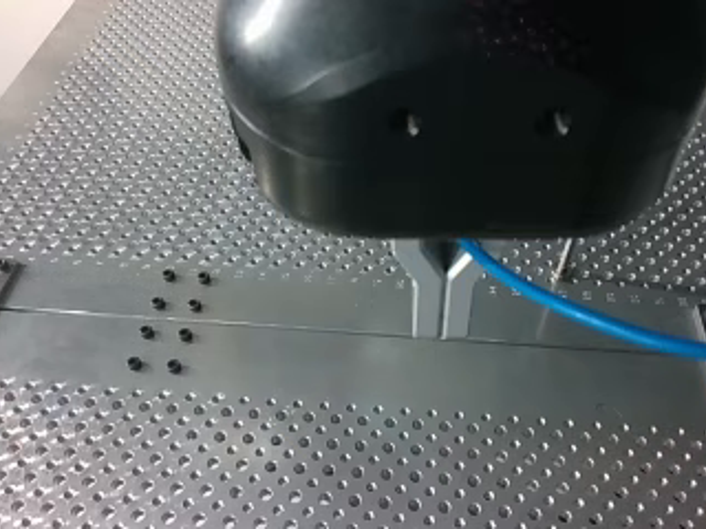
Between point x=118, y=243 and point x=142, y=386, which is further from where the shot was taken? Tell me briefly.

Point x=118, y=243 is deeper.

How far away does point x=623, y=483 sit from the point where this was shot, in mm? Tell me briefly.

446 mm or so.

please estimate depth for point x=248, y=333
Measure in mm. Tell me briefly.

542 mm from the camera.

